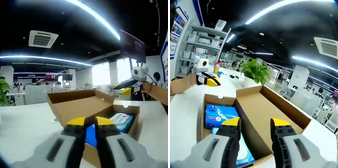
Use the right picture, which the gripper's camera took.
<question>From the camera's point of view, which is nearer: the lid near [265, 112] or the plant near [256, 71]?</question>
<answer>lid</answer>
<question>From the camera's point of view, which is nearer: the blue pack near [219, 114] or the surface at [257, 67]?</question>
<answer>blue pack near [219, 114]</answer>
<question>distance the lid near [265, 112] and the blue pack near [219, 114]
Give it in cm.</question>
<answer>17.3</answer>
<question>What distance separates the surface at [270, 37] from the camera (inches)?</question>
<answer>113.0</answer>
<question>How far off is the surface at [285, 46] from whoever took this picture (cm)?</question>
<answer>313.4</answer>
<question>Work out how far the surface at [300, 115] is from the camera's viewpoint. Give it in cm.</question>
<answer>20.1</answer>
